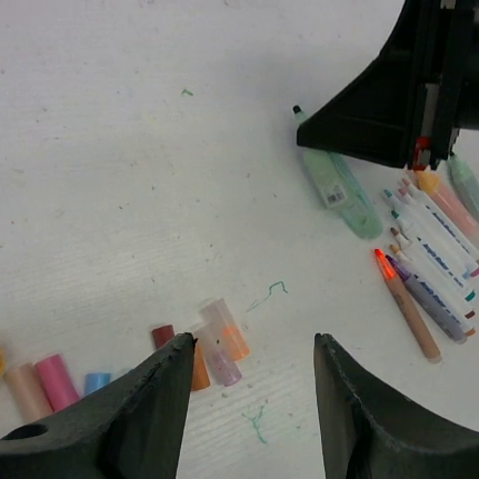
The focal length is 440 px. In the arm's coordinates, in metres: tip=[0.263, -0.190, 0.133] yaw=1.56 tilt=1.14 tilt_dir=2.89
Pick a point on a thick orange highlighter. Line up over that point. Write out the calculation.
Thick orange highlighter: at (418, 328)
Going straight down, the gripper lands at: (169, 355)
Error right in the picture ≈ 0.201 m
Error up in the picture ≈ 0.025 m
Picture right, in the arm's axes = (cos(yaw), sin(yaw)) = (cos(1.56), sin(1.56)) = (0.011, 1.000)
Picture up, in the arm's axes = (-sin(yaw), cos(yaw)) = (-1.000, 0.011)
Move = error right * picture right + error up * picture up = 0.201 * (0.011, 1.000) + 0.025 * (-1.000, 0.011) = (-0.023, 0.201) m
New position = tip + move = (0.263, -0.190) + (-0.023, 0.201) = (0.240, 0.011) m
Length of the move = sqrt((-0.023)^2 + 0.201^2) = 0.202 m
Lined up to begin with (within 0.02 m)? 0.202 >= 0.02, so no
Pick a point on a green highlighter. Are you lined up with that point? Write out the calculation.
Green highlighter: at (341, 193)
Going straight down, the gripper lands at: (169, 355)
Error right in the picture ≈ 0.114 m
Error up in the picture ≈ 0.117 m
Picture right, in the arm's axes = (cos(yaw), sin(yaw)) = (cos(1.56), sin(1.56)) = (0.011, 1.000)
Picture up, in the arm's axes = (-sin(yaw), cos(yaw)) = (-1.000, 0.011)
Move = error right * picture right + error up * picture up = 0.114 * (0.011, 1.000) + 0.117 * (-1.000, 0.011) = (-0.116, 0.115) m
New position = tip + move = (0.263, -0.190) + (-0.116, 0.115) = (0.147, -0.075) m
Length of the move = sqrt((-0.116)^2 + 0.115^2) = 0.163 m
Lined up (within 0.02 m)? 0.163 >= 0.02, so no
